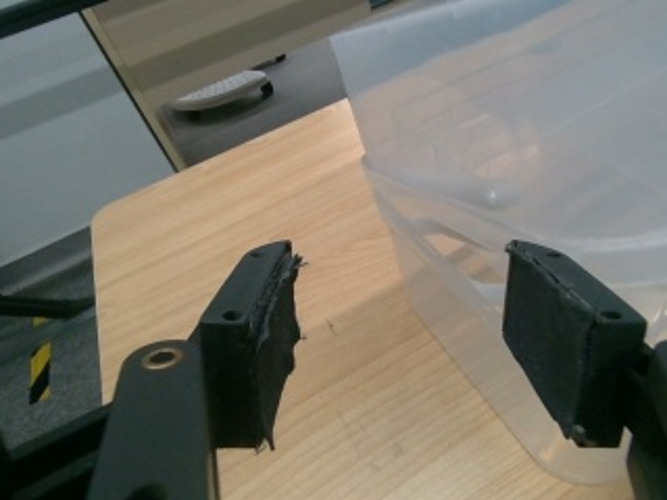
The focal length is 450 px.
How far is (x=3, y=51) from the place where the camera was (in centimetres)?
114.0

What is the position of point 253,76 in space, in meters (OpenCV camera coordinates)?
(-0.337, -0.737, 1.928)

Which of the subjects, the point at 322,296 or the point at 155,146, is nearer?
the point at 322,296

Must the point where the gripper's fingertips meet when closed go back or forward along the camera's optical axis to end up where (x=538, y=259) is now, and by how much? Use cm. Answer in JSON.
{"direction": "back", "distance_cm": 2.3}

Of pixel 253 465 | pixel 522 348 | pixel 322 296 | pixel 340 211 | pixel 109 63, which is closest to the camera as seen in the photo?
pixel 522 348

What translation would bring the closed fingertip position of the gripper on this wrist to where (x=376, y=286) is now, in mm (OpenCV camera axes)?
(18, 20, 231)

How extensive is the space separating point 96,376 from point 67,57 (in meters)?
0.821

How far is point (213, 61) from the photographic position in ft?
4.547

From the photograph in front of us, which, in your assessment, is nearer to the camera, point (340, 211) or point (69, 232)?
point (340, 211)

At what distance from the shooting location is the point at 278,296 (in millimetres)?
85

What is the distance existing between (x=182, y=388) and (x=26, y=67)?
143.1 centimetres

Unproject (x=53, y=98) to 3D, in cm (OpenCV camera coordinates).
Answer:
(-74.8, -40.5, 123.9)

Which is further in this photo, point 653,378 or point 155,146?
point 155,146

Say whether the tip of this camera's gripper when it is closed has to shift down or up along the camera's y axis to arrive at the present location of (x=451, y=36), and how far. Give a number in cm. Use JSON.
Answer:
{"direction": "up", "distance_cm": 10.9}

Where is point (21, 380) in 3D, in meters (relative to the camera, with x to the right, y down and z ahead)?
(-0.792, 0.332, 1.184)

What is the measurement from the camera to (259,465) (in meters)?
0.272

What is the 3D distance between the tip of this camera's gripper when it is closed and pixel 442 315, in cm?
18.7

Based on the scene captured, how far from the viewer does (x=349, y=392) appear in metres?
0.290

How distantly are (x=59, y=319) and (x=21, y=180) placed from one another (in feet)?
1.346

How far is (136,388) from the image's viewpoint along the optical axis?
62 mm

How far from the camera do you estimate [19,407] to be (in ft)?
3.691

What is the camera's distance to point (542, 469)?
0.232 meters

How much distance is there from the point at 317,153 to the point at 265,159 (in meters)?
0.060

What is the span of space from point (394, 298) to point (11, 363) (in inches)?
51.28

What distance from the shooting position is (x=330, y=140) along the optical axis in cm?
50.1

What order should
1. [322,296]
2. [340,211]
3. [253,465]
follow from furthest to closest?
[340,211] → [322,296] → [253,465]

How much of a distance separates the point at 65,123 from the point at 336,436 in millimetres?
1338
